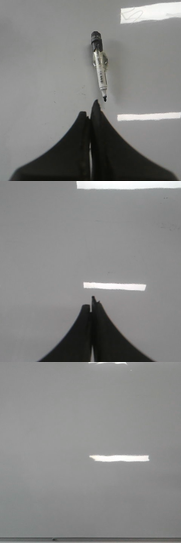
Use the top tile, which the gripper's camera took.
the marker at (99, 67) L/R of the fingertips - Right
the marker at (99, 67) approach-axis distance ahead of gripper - 23.6 cm
